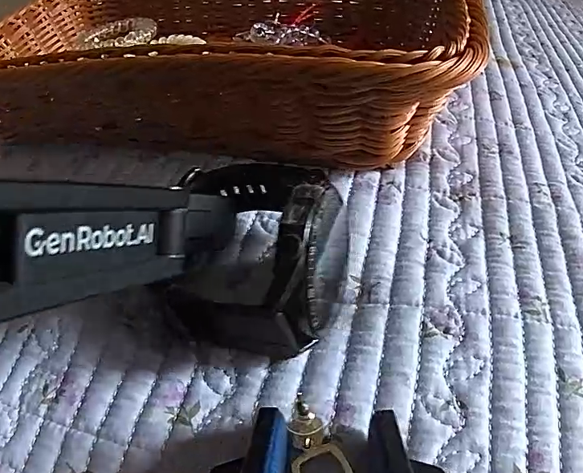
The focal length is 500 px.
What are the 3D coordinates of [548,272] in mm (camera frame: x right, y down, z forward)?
(93, 11, 162)

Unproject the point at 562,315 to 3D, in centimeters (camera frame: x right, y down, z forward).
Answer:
(9.1, 2.5, 14.7)

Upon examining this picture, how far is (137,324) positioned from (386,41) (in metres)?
0.23

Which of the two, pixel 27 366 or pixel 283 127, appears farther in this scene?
pixel 283 127

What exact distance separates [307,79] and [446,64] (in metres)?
0.04

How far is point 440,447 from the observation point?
11.7 cm

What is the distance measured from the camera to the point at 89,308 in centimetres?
16.1

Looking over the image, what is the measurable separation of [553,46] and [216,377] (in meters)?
0.38

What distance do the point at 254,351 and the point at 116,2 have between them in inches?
12.25

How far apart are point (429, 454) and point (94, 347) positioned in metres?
0.11

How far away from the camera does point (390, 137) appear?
18.7cm

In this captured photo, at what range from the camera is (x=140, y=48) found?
0.551 feet

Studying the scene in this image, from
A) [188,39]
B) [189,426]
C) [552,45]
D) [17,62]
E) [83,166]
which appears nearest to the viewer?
[189,426]

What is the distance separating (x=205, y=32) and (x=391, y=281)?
0.800 ft

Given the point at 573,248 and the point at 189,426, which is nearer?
the point at 189,426

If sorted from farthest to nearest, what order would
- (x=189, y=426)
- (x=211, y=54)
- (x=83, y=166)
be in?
(x=83, y=166)
(x=211, y=54)
(x=189, y=426)

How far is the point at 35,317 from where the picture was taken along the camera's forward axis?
0.529ft

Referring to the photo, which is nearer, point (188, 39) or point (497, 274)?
point (497, 274)

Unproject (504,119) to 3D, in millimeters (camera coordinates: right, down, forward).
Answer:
(112, -65, 243)

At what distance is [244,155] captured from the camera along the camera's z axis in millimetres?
219

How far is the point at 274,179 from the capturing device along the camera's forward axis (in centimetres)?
16.0

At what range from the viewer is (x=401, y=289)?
0.16m

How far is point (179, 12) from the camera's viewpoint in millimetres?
323
